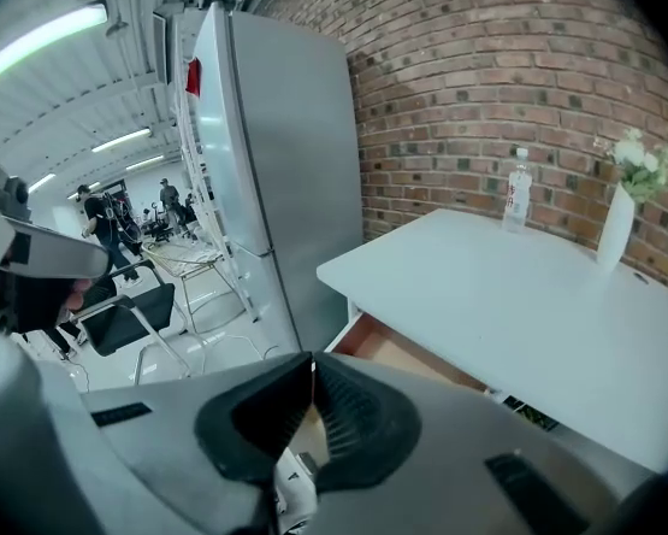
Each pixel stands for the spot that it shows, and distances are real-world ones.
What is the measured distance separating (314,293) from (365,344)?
0.40 metres

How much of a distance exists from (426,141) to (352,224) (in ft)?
1.51

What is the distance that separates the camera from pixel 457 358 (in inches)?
6.70

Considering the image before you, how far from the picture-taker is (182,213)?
334.4 centimetres

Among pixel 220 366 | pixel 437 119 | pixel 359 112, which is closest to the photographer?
pixel 437 119

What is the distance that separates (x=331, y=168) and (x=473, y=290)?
61.4 cm

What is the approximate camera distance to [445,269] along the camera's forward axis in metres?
0.31

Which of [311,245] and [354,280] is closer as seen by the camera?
[354,280]

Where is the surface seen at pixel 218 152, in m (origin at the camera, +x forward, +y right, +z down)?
(0.473, -0.379, -0.385)

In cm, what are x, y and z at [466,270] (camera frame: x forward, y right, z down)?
(30.3, 24.5, 0.7)

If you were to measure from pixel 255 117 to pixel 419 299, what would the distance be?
1.959 ft

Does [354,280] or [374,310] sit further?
[354,280]

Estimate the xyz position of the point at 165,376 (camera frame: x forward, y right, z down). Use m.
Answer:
(0.810, -1.083, 0.739)

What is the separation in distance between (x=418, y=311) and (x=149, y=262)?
4.652ft

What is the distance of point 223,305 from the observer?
4.706 feet

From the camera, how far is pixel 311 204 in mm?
633

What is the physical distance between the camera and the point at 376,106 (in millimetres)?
610

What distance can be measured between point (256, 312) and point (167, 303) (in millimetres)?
546

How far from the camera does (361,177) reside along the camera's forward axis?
839 millimetres

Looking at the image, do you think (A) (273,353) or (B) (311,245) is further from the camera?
(A) (273,353)

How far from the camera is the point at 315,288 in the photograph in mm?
791

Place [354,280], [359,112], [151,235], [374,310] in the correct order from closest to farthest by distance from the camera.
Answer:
[374,310]
[354,280]
[359,112]
[151,235]

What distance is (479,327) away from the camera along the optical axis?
19.8 cm
